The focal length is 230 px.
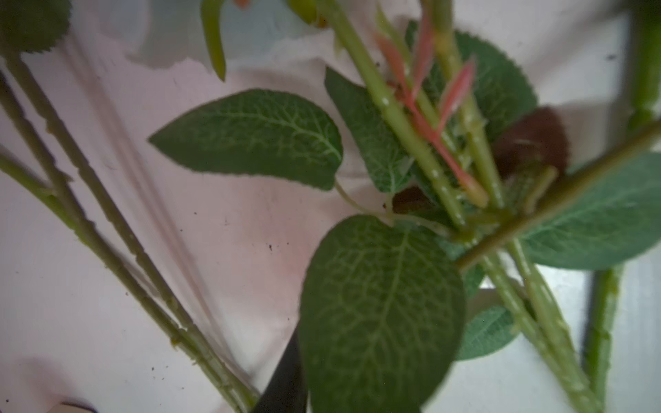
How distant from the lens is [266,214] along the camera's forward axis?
94 mm

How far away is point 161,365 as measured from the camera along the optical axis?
13.3 centimetres

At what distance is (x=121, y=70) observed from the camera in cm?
9.0

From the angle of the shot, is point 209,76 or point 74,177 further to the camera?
point 74,177

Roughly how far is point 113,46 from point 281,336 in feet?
0.431

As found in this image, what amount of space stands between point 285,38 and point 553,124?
8.4 centimetres

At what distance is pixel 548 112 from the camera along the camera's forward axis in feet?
0.215

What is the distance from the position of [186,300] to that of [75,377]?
0.122 m

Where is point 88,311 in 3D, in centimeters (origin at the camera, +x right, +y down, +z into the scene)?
(-14.0, 5.9, 13.2)

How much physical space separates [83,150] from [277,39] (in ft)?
0.334

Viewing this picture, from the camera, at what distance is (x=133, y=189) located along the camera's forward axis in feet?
0.340

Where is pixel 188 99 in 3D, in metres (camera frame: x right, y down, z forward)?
(-0.054, -0.037, 0.087)

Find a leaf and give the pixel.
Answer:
(382, 314)

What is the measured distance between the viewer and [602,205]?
63mm

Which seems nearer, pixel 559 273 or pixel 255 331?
pixel 559 273

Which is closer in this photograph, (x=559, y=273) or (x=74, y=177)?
(x=559, y=273)

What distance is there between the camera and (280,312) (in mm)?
106

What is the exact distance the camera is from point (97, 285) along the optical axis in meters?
0.125
